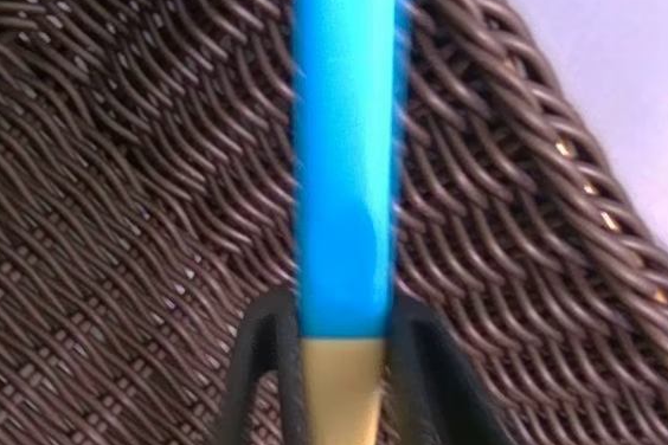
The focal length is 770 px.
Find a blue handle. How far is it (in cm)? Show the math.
Position in the image: (365, 43)
Edge pixels: (294, 118), (398, 119)
Size in the image = √((398 - 294)² + (119 - 118)²) = 104 px
Physical size ≈ 1.6 cm
Depth = focal length · physical size / size in the image = 770 · 1.6 / 104 = 11.8 cm
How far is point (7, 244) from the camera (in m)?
0.19
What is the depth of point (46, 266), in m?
0.20
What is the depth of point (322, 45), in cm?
10.8
